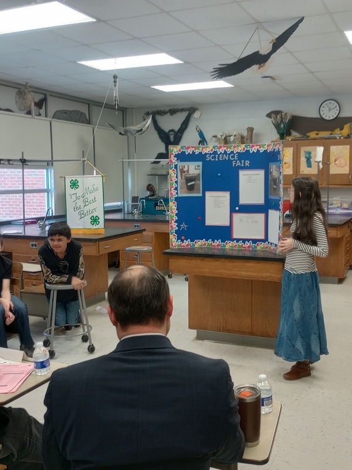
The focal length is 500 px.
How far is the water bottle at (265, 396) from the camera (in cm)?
188.3
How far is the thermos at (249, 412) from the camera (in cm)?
166.1
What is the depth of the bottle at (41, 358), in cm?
203.1
